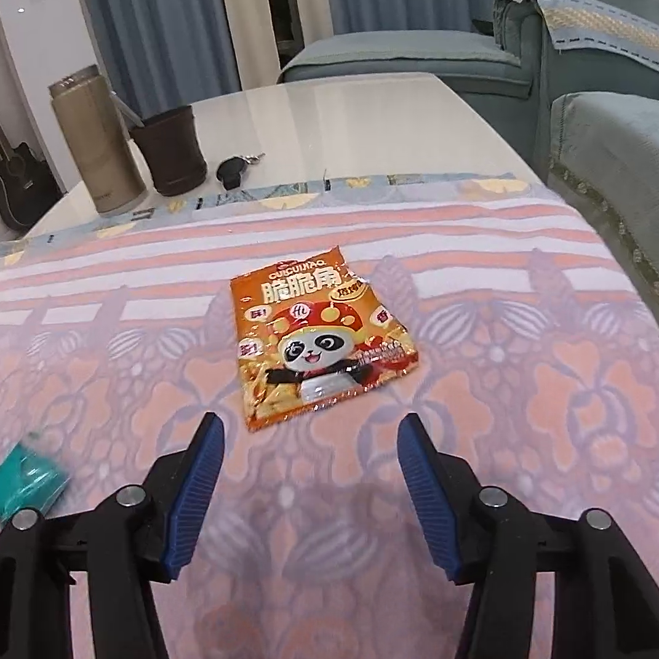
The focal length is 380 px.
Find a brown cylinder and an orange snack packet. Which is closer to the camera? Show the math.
Brown cylinder: at (84, 107), depth: about 30.6 cm
Orange snack packet: at (320, 341), depth: about 19.6 cm
Comparison: 19.6 < 30.6
Closer: orange snack packet
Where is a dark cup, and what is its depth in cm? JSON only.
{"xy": [166, 138], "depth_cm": 35.1}
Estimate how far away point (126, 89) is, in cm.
175.5
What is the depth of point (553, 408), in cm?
14.8
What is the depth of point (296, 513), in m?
0.143
